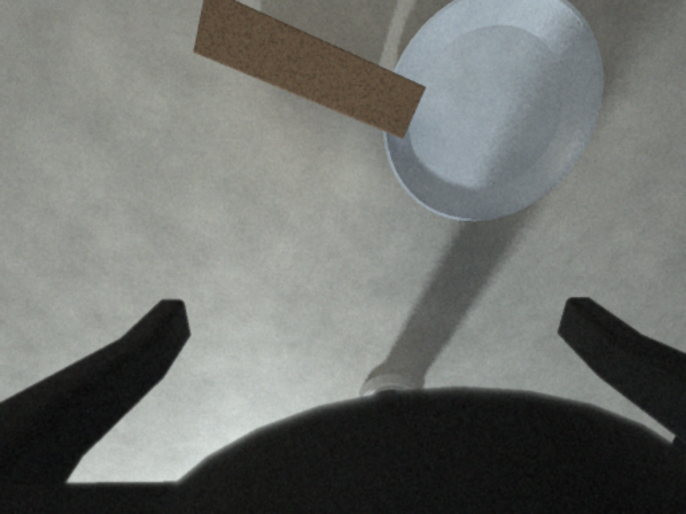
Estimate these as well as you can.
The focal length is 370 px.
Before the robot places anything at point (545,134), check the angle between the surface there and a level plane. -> 1°
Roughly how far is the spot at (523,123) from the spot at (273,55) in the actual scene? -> 318 millimeters
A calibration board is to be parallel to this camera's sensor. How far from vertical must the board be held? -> 64°
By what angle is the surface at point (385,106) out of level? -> 0°
